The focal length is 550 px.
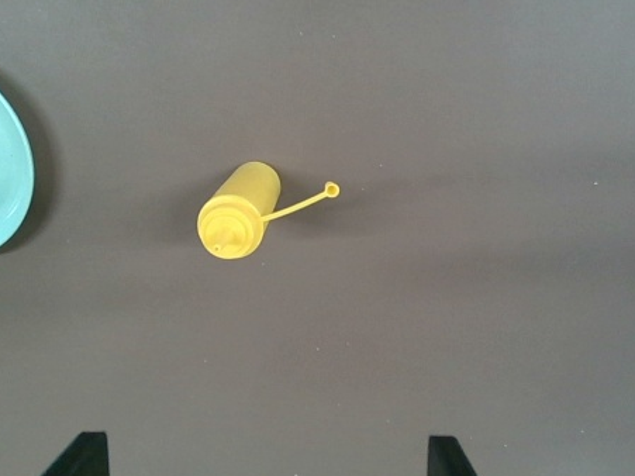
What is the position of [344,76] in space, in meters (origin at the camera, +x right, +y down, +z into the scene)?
(0.023, -0.142, 0.484)

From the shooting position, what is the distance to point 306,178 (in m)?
0.512

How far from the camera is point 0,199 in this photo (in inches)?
20.45

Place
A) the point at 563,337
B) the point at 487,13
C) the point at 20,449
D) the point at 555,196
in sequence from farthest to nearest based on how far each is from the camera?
the point at 20,449 > the point at 563,337 > the point at 555,196 > the point at 487,13

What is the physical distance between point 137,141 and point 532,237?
1.268ft

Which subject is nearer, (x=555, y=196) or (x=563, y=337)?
(x=555, y=196)

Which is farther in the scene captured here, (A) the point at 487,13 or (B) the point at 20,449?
(B) the point at 20,449

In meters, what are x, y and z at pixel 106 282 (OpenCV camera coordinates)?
(-0.217, 0.046, 0.554)

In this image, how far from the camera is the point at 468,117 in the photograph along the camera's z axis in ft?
1.616

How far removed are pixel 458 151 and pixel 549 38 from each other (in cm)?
12.0

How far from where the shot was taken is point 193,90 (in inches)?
19.34

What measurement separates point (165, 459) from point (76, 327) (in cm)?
18.9

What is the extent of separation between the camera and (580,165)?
0.504m

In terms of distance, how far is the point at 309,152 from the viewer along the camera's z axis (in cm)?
50.5

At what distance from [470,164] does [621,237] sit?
167mm

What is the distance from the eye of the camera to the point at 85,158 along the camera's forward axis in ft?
1.685

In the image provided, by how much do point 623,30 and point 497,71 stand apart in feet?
0.355

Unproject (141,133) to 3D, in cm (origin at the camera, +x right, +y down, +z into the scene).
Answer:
(-16.3, -9.7, 50.5)

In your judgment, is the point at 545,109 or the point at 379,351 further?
the point at 379,351

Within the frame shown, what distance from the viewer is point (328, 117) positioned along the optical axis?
19.48 inches

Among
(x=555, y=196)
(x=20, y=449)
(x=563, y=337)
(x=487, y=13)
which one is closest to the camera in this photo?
(x=487, y=13)

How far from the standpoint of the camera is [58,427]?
61.3 cm

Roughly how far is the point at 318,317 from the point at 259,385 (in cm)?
10.5
